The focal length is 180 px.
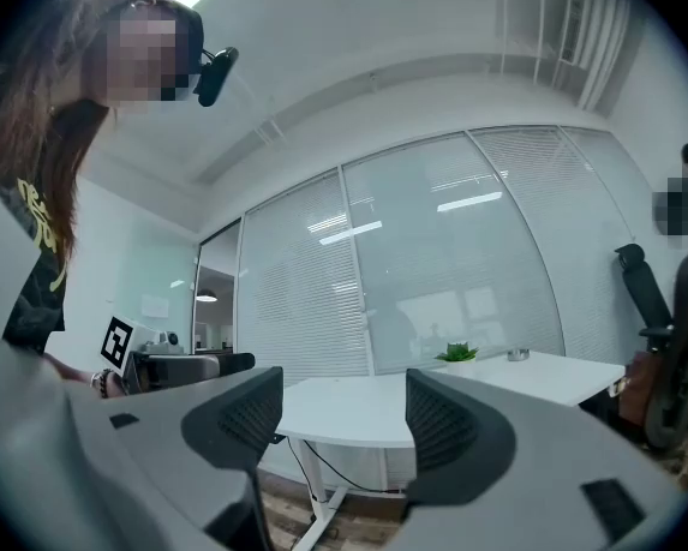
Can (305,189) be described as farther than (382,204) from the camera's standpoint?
Yes

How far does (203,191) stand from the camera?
7.245ft

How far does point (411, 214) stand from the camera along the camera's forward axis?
3.573 ft

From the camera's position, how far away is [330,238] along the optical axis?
1251mm

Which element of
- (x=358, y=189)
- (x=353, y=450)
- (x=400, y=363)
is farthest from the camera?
(x=358, y=189)

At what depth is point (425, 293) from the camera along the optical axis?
93.7 cm

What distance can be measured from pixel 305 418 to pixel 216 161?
3.170m

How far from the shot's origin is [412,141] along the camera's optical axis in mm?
1216

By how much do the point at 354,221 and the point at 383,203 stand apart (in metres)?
0.234

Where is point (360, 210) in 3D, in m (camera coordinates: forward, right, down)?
(1.229, 0.118, -0.455)

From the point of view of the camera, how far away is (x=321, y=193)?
4.651 ft

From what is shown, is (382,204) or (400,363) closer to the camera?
(400,363)

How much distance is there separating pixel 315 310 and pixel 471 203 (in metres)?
1.209

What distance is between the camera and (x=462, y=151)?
1.065 metres

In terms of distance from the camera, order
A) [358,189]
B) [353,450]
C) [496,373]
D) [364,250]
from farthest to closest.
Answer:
[358,189] → [364,250] → [496,373] → [353,450]

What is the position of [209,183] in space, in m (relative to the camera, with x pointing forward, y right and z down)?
(2.329, -2.137, -1.498)

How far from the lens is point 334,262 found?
1.185 meters

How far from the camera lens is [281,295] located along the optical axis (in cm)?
126.6

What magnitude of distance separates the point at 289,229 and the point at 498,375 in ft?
5.100

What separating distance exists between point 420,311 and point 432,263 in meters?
0.281

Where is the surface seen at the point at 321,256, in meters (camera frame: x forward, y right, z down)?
(1.238, -0.157, -0.133)

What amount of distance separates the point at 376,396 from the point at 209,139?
9.862 ft

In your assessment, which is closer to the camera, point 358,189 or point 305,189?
point 358,189
